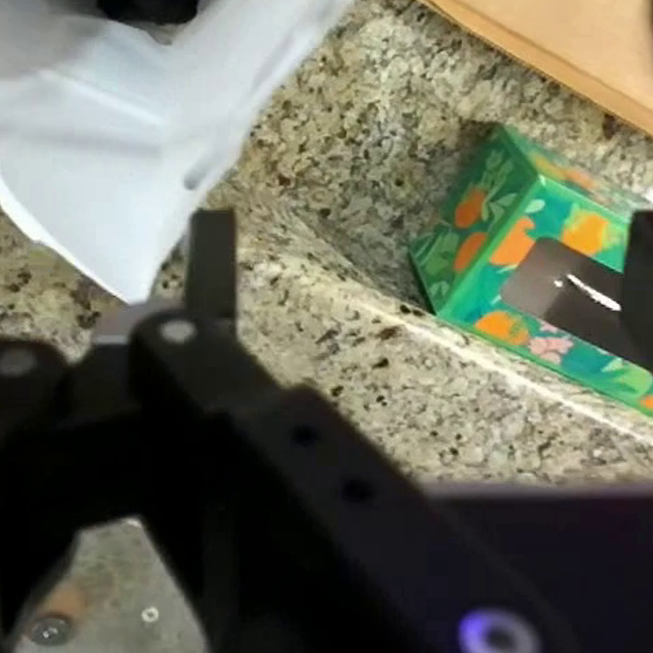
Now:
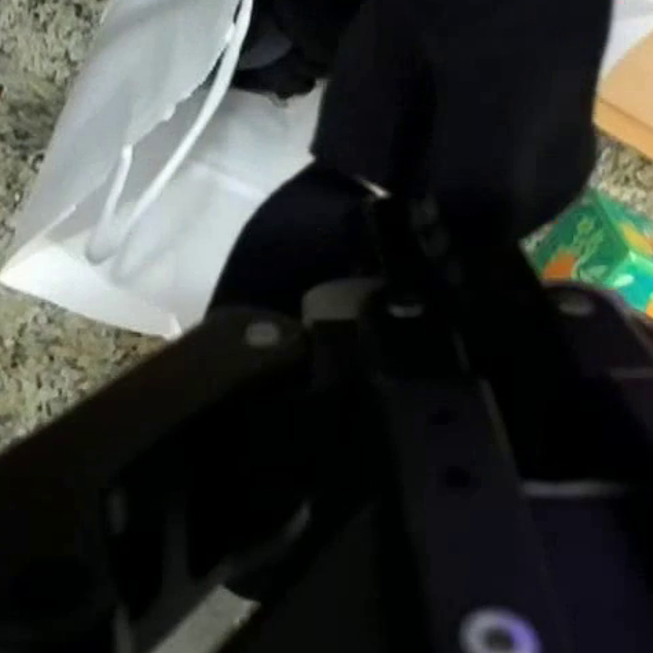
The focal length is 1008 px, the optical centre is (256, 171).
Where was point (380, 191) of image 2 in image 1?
moved
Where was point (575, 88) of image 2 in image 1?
moved
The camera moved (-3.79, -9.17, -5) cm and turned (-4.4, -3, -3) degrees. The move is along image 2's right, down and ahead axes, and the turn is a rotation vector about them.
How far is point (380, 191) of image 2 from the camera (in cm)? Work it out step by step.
Match in image 1: it moved, so can't triangulate
Depth ≈ 16.8 cm
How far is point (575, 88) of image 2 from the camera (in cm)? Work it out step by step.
Match in image 1: it moved, so can't triangulate
Depth ≈ 14.6 cm
